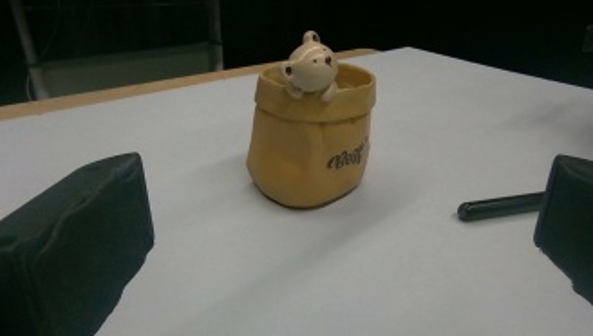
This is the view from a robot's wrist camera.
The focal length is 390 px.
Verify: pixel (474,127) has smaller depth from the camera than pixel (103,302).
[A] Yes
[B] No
B
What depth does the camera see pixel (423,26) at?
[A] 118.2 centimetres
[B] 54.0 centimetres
A
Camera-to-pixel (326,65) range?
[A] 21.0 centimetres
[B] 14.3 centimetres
A
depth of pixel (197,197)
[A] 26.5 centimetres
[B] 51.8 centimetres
A
